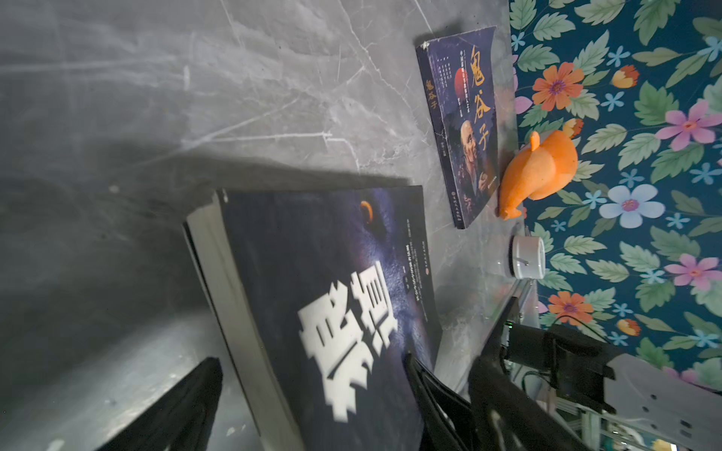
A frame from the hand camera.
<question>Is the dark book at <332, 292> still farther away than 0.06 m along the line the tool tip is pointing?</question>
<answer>No</answer>
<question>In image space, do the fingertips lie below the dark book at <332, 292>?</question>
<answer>Yes</answer>
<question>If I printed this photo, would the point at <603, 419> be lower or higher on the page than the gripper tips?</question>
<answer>Lower</answer>
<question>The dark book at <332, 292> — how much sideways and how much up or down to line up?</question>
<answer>Left 0.006 m and up 0.003 m</answer>
